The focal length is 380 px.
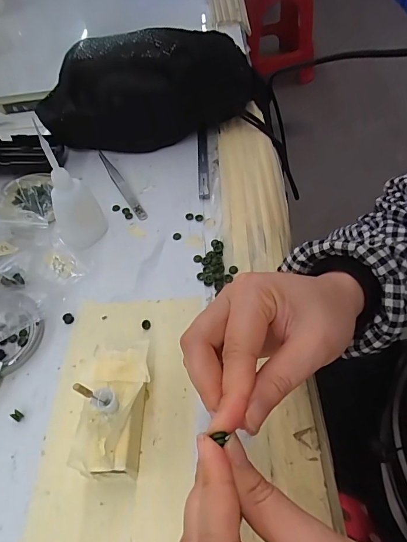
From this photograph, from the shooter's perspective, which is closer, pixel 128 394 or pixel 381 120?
pixel 128 394

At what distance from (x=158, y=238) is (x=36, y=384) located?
17.1 cm

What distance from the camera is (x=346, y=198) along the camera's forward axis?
176.5cm

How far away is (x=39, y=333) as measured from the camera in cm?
32.4

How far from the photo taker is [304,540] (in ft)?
0.503

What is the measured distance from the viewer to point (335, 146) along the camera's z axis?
169.6cm

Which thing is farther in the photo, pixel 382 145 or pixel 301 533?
pixel 382 145

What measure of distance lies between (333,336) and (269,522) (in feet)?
0.318

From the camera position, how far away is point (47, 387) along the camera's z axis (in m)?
0.296

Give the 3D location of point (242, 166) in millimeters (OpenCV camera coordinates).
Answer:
(43, -116, 421)

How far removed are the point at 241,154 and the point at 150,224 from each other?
0.459ft

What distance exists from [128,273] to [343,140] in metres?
1.613

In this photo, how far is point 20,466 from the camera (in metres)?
0.264

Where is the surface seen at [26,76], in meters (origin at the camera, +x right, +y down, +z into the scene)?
(-0.490, -0.539, 1.052)

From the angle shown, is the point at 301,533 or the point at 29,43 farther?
the point at 29,43

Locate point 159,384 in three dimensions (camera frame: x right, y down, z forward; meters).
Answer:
(-0.034, 0.087, 0.288)

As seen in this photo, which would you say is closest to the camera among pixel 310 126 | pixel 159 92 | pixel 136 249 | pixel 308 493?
pixel 308 493

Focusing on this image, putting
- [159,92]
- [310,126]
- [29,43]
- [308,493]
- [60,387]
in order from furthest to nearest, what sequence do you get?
1. [310,126]
2. [29,43]
3. [159,92]
4. [60,387]
5. [308,493]

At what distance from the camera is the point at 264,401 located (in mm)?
189

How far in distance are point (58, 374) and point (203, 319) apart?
0.523 feet

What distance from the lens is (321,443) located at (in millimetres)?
256

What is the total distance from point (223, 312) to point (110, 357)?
104 mm

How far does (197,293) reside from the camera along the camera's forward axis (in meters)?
0.337
